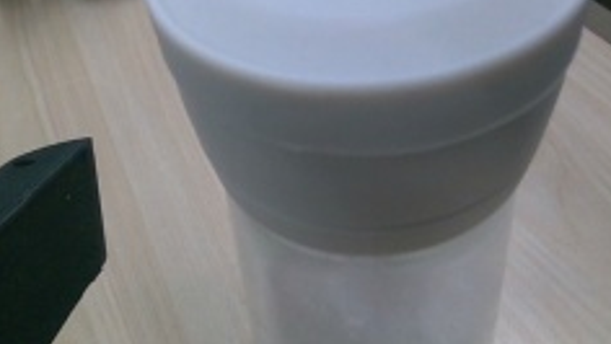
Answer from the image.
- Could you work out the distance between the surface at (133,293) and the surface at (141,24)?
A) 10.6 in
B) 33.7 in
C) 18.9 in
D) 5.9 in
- D
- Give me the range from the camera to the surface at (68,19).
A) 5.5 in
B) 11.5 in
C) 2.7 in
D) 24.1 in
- B
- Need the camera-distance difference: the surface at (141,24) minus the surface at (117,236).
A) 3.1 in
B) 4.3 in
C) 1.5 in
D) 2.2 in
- A
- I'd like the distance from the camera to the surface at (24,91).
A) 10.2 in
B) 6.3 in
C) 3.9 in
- A
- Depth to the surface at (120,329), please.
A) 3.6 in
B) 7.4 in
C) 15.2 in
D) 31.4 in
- B
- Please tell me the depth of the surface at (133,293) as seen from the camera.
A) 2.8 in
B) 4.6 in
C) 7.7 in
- C
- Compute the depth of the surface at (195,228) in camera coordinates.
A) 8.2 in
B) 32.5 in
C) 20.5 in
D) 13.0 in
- A
